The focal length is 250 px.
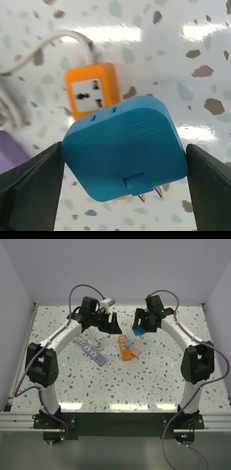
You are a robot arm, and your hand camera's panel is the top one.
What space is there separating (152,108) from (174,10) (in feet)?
0.528

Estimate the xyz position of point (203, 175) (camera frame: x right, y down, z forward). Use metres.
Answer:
(0.040, 0.028, 0.110)

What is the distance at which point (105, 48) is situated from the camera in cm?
27.9

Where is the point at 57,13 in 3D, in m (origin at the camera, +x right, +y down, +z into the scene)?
(-0.067, -0.117, 0.291)

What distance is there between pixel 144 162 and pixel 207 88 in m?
0.148

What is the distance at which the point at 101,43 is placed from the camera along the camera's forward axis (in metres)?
0.280

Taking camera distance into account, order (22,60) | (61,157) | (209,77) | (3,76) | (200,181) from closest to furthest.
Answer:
(200,181), (61,157), (209,77), (22,60), (3,76)

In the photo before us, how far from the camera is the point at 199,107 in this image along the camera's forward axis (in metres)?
0.258

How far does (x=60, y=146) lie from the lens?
0.141m

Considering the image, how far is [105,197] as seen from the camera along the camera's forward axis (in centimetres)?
15.2

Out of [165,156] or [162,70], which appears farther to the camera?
[162,70]

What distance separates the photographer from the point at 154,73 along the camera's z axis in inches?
10.49

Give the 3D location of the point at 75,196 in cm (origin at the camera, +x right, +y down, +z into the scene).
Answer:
(-5.7, 11.6, 35.5)

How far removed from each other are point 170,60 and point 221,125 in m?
0.088

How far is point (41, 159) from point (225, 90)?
19.9 cm

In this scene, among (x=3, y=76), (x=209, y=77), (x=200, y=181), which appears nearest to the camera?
(x=200, y=181)

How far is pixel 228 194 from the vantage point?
0.269ft

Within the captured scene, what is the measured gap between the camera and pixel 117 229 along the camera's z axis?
1.125 ft

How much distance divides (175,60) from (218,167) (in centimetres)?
17.4

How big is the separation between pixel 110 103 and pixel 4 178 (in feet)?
0.574

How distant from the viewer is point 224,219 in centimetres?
8.5

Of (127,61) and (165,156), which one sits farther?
(127,61)

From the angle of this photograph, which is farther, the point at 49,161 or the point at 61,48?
the point at 61,48
